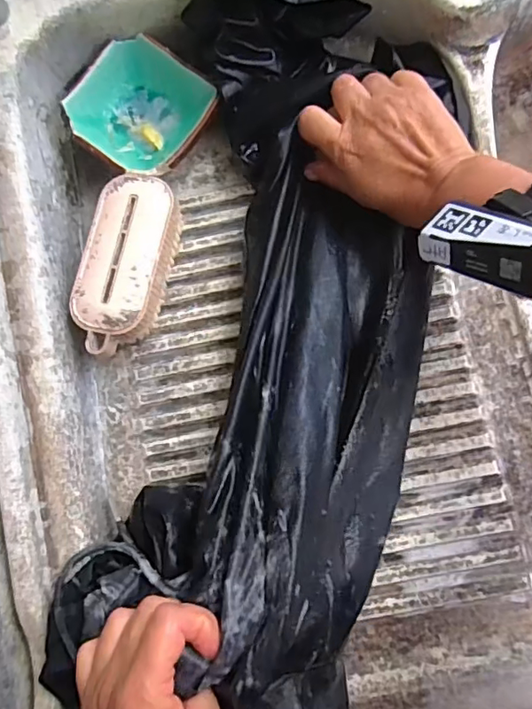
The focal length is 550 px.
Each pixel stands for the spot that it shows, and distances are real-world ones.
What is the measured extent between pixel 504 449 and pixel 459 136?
20.8cm

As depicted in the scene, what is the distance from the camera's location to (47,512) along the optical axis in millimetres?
357

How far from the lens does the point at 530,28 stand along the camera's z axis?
1.498ft

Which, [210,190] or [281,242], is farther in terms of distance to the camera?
[210,190]

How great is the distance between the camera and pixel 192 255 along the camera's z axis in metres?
0.420

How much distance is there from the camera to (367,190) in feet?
1.203

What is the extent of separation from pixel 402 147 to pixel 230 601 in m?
0.286

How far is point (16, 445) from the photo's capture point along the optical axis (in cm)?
34.8

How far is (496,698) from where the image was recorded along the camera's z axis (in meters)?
0.329

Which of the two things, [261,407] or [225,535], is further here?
[261,407]

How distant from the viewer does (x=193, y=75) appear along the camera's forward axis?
16.32 inches

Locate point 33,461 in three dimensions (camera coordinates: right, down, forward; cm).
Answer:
(-15.1, 7.0, 35.8)

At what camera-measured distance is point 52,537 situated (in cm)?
35.3

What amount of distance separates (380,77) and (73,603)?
15.26 inches

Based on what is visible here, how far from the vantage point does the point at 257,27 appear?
391 mm

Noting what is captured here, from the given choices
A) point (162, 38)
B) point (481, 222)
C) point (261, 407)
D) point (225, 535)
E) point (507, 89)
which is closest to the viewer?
point (481, 222)

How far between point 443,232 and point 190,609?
9.22 inches

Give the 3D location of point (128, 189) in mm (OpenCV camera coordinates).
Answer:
(-98, -118, 391)

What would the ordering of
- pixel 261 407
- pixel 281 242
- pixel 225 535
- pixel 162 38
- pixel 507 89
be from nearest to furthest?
pixel 225 535
pixel 261 407
pixel 281 242
pixel 162 38
pixel 507 89

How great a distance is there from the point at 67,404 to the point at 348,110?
271 mm

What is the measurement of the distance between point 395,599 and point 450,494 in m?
0.077

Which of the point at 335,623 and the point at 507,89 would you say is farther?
the point at 507,89

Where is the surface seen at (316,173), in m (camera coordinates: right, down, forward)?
(0.037, -0.131, 0.398)
